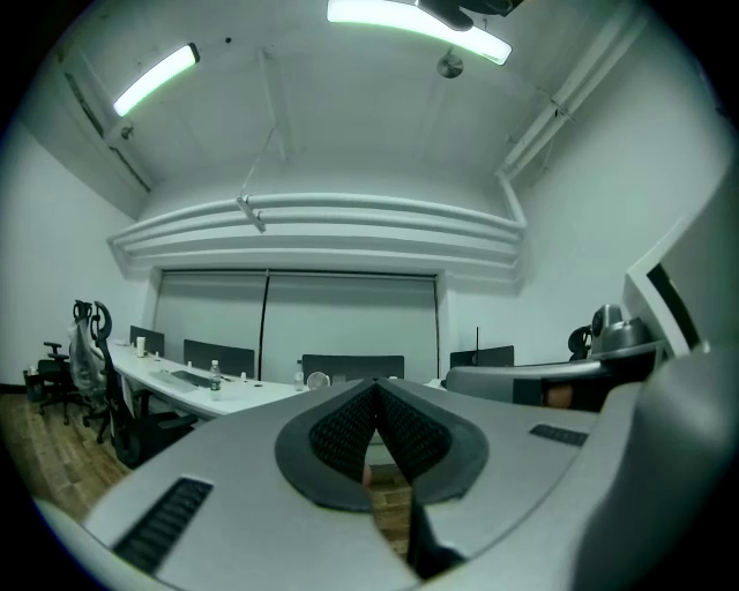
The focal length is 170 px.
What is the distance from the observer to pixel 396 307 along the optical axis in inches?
67.21

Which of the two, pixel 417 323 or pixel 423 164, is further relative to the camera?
pixel 423 164

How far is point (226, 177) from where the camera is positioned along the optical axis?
154.7cm

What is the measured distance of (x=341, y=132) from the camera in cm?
157.7

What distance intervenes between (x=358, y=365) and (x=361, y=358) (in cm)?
6.1

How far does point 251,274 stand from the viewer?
162.8 centimetres

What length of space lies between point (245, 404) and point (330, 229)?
1.455 metres

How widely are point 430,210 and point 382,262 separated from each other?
623mm

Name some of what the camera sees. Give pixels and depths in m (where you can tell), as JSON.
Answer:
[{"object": "small bottle", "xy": [215, 372], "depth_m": 0.723}, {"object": "keyboard", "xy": [189, 378]}]

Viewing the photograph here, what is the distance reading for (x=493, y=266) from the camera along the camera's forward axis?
5.685 feet

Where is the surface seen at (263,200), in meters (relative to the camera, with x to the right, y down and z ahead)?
(-0.747, -0.650, 1.017)

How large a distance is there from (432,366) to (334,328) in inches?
40.59

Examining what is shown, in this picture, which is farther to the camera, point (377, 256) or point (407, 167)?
point (407, 167)

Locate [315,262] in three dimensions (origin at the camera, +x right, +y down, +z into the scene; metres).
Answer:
(-0.504, -0.281, 1.533)

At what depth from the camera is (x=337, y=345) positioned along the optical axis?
156.8 centimetres

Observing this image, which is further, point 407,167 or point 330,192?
point 407,167

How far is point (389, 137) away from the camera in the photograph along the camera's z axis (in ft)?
5.399

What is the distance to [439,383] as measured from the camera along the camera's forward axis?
118.8 centimetres
